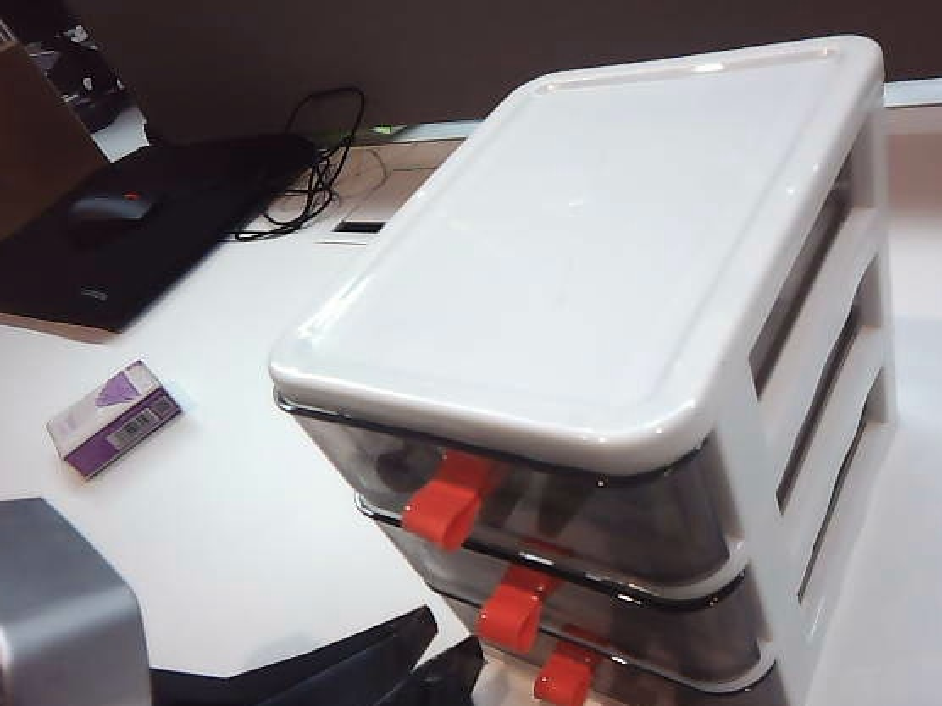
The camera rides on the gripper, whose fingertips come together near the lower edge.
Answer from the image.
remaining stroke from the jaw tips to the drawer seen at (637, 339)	9 cm
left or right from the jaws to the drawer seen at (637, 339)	right
